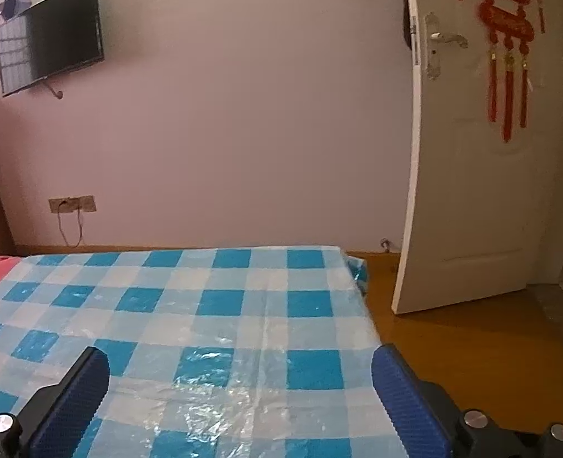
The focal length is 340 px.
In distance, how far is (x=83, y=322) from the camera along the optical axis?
37.8 centimetres

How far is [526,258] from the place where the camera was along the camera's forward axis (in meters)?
1.269

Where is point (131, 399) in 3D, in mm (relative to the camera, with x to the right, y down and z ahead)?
(-142, 164, 277)

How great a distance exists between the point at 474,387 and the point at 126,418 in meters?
1.134

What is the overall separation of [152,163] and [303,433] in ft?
4.869

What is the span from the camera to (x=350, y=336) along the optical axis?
0.369 metres

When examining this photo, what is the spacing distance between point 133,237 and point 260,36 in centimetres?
117.5

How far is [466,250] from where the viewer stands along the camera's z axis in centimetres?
118.5

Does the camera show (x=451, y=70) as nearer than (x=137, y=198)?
Yes

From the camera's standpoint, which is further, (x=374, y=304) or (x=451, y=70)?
(x=374, y=304)

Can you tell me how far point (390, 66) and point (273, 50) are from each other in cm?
48.1

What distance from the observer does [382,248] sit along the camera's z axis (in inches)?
63.00

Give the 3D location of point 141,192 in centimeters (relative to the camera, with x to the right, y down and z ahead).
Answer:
(-68.1, -18.8, 158.0)

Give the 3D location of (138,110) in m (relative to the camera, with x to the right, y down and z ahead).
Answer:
(-0.638, -0.556, 1.405)

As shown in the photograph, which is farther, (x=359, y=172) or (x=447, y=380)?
(x=359, y=172)

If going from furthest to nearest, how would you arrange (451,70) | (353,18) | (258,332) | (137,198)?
1. (137,198)
2. (353,18)
3. (451,70)
4. (258,332)

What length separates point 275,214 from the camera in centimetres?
157.4

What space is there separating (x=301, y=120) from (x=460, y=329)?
1.073m

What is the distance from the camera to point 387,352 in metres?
0.104

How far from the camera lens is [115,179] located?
5.113ft

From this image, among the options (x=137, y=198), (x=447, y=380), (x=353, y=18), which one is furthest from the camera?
(x=137, y=198)

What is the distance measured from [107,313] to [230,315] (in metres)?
0.164

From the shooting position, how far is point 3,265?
2.308 ft
